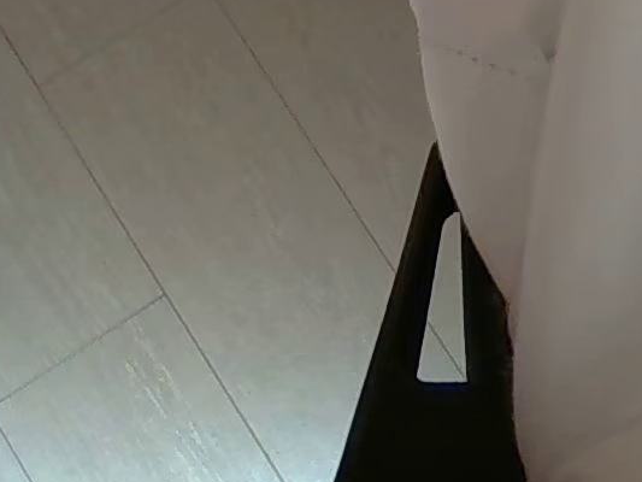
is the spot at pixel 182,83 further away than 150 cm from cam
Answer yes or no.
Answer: No
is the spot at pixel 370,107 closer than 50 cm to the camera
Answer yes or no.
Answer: No
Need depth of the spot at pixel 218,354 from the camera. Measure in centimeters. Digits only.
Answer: 82.9
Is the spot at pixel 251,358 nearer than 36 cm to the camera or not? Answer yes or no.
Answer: No
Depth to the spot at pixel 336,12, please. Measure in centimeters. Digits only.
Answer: 80.6
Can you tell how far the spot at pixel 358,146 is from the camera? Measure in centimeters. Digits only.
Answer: 80.7
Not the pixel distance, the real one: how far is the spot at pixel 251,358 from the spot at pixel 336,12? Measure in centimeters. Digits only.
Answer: 36.5
